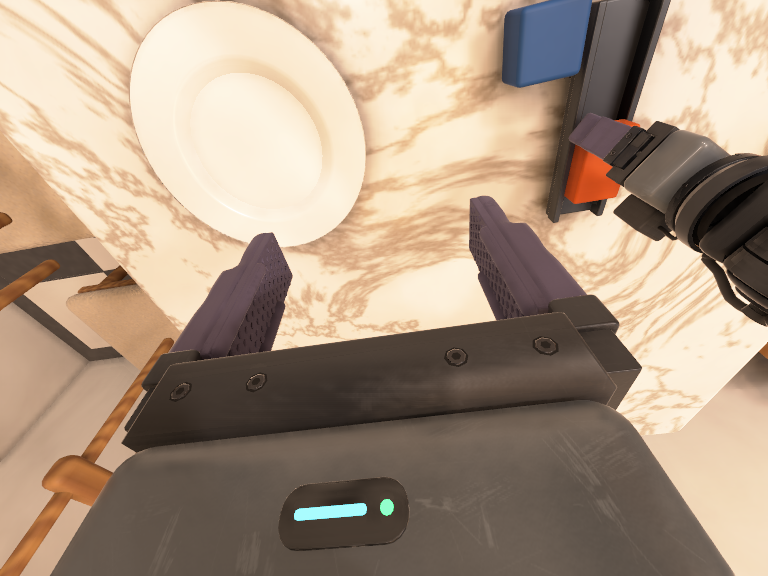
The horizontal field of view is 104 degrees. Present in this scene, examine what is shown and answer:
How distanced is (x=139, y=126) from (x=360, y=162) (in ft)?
0.81

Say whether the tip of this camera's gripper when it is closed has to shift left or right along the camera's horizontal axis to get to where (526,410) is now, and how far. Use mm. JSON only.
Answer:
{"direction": "right", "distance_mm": 30}

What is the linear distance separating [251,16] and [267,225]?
0.22m

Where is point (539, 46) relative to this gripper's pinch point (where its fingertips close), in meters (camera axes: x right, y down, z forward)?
(0.146, -0.195, 0.120)

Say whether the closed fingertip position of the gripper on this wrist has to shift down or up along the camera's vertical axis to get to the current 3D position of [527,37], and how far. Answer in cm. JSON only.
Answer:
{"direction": "up", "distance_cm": 20.0}

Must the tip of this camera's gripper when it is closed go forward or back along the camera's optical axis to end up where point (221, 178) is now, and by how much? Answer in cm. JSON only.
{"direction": "forward", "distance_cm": 23.2}

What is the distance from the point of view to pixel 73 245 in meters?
1.35

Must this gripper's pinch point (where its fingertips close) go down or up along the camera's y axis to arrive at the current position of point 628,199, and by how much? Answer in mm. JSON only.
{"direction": "up", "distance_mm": 56}

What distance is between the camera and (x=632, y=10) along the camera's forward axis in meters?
0.28

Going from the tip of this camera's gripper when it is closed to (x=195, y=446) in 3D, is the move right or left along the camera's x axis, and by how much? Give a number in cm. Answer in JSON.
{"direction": "left", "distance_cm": 3.1}

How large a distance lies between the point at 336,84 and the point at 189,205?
0.24m

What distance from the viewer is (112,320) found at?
0.94m

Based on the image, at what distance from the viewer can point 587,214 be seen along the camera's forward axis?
0.43 meters

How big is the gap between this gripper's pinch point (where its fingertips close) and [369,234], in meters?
0.30

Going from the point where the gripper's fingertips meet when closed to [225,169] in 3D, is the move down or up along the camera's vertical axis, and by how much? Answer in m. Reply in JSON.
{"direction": "up", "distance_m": 0.125}

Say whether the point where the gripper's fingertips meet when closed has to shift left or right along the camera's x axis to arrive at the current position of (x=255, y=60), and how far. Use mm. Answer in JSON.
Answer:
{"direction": "left", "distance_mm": 124}

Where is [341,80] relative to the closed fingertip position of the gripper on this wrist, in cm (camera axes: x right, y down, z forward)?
(-3.9, -19.1, 15.9)

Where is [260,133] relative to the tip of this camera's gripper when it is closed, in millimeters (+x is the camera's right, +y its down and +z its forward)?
(-140, -158, 200)

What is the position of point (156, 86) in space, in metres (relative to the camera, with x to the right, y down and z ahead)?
(-0.237, -0.210, 0.311)

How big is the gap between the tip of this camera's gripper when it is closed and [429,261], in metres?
0.34
